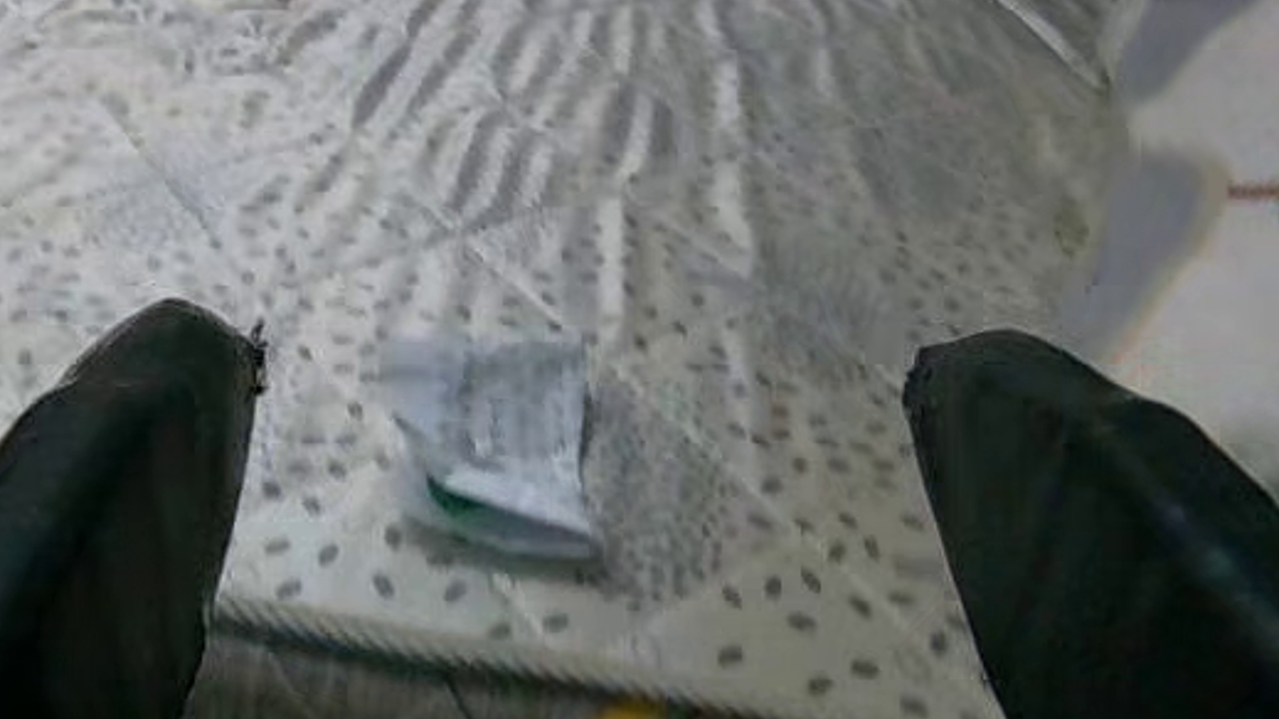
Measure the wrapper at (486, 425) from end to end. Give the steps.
True size: about 7.4 cm
Endpoints: (480, 337), (495, 548)
Size in pixels = sqrt((495 - 480)^2 + (548 - 337)^2) = 212 px
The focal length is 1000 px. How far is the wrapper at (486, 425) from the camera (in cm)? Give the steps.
Distance from the camera = focal length * true size / size in pixels = 1000 * 7.4 / 212 = 34.9 cm
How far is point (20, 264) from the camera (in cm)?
41.1
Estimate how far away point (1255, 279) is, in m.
0.310
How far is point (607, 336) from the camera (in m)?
0.414
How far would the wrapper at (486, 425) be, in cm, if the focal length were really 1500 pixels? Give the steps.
Distance from the camera = focal length * true size / size in pixels = 1500 * 7.4 / 212 = 52.4 cm
